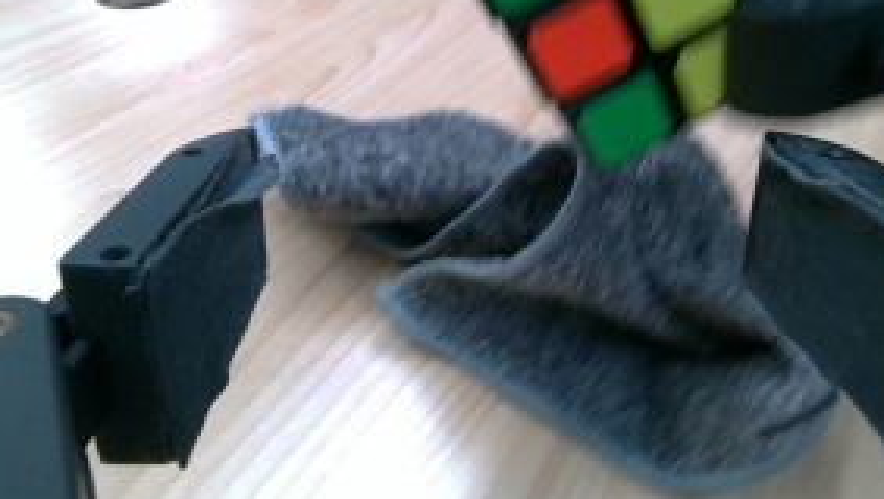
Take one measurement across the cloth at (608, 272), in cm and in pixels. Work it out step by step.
Actual span ≈ 17.5 cm
Opposite edges: (354, 119), (832, 407)
Span in pixels = √((832 - 354)² + (407 - 119)²) = 558 px
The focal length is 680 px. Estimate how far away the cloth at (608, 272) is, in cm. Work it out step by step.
Depth = focal length · actual span / span in pixels = 680 · 17.5 / 558 = 21.3 cm
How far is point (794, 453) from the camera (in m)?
0.194
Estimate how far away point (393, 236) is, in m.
0.251
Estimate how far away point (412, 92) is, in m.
0.355
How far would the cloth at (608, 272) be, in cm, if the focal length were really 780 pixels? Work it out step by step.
Depth = focal length · actual span / span in pixels = 780 · 17.5 / 558 = 24.5 cm
